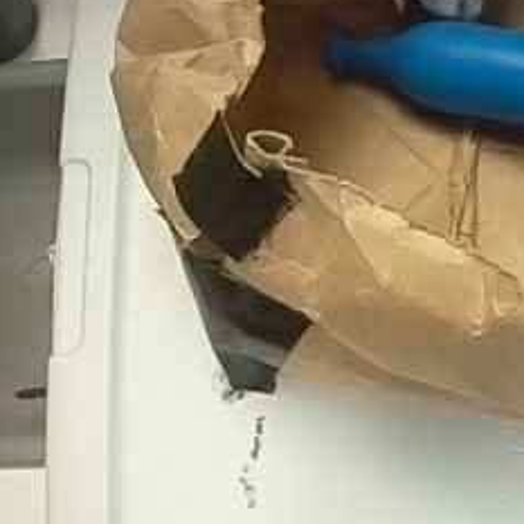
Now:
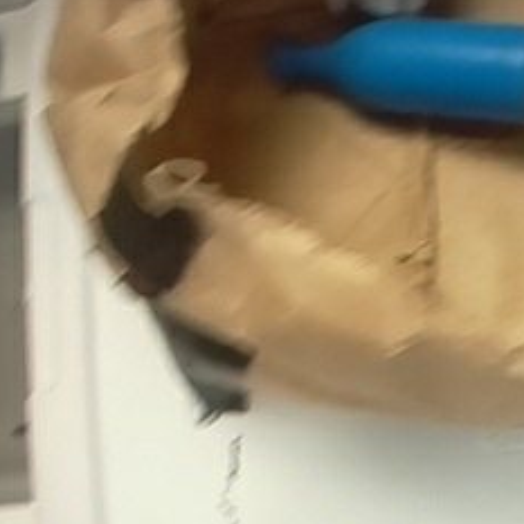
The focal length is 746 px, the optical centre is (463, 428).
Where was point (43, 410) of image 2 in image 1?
[63, 373]
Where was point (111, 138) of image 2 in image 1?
[198, 101]
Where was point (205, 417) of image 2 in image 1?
[230, 394]
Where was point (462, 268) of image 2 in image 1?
[498, 269]
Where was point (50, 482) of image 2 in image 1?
[64, 446]
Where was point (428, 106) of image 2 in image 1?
[481, 108]
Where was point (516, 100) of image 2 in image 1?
out of view
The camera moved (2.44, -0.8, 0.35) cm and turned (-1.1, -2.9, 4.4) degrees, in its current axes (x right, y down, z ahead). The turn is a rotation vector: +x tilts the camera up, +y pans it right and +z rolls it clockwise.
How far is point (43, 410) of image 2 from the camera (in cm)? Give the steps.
Same point in image 1: (63, 373)
Lens distortion: too large to triangulate
Depth ≈ 29.9 cm
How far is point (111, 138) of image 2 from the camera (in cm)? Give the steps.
Same point in image 1: (198, 101)
Lens distortion: too large to triangulate
Depth ≈ 17.6 cm
